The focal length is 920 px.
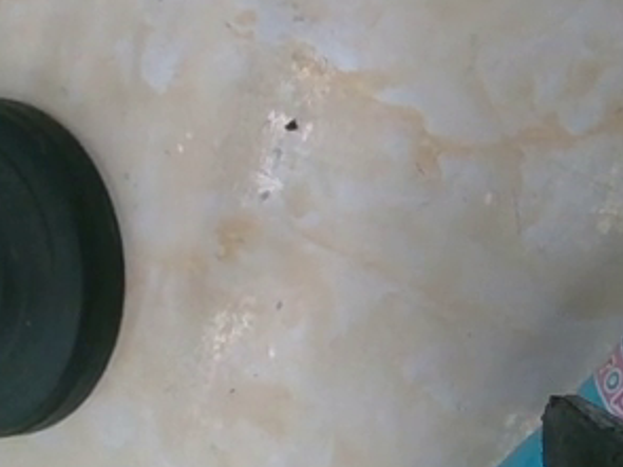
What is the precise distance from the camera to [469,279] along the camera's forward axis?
22.5 centimetres

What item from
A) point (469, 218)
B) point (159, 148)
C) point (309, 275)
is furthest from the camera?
point (159, 148)

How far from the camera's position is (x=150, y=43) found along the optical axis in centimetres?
26.7

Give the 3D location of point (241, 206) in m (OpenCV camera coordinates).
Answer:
(-0.020, -0.007, 0.255)

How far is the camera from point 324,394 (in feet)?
0.804

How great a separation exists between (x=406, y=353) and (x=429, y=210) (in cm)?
3.7

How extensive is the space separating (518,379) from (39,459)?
16.4 centimetres

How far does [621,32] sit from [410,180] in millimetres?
59

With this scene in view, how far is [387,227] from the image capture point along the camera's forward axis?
0.235 meters

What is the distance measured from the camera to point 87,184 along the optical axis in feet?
0.897

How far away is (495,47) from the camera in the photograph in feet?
0.723

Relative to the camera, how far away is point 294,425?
25.0 centimetres

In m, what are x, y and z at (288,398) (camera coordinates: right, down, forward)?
(-0.007, 0.046, 0.250)

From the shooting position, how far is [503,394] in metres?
0.222

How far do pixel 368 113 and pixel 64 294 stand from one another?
0.105 meters

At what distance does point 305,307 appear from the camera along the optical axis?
0.247m

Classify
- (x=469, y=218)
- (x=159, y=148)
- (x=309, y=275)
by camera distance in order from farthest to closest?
(x=159, y=148) → (x=309, y=275) → (x=469, y=218)

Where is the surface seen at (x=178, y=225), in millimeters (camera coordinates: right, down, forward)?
(-39, -2, 265)

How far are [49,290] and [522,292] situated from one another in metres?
0.138

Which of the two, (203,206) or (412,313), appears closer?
(412,313)

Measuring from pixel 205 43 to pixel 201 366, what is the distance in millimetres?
92

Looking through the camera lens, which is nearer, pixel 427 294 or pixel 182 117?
pixel 427 294
